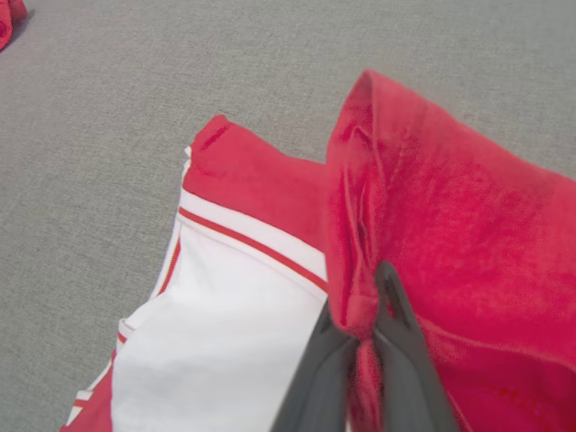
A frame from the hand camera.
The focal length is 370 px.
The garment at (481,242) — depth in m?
Approximately 0.133 metres
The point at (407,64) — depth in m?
Approximately 0.217 metres
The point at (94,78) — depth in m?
Approximately 0.319 metres
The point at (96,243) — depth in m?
Approximately 0.239 metres
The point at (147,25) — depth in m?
Approximately 0.338 metres
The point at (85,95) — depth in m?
Approximately 0.310 metres
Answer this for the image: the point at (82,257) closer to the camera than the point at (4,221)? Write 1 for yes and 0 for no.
1
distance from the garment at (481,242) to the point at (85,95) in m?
Approximately 0.305 metres
